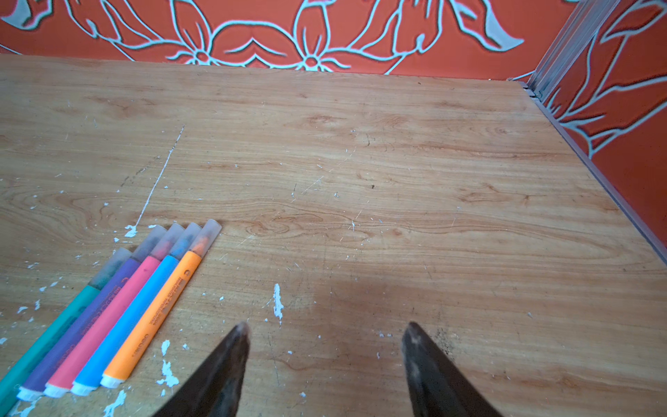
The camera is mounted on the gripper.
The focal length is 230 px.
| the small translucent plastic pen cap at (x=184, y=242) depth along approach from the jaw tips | 12.5 centimeters |
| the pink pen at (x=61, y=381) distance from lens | 16.2 centimeters |
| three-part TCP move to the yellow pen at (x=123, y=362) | left: 14.4 centimeters, then down: 8.6 centimeters, then forward: 4.1 centimeters |
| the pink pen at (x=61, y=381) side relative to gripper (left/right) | left |
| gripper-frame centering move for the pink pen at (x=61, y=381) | left: 18.2 centimeters, then down: 9.0 centimeters |
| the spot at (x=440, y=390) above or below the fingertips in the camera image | below |
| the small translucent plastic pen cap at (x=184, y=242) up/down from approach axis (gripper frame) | down: 4.7 centimeters |
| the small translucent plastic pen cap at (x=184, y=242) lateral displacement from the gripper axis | left: 13.4 centimeters |
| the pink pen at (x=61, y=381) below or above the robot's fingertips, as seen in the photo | below |
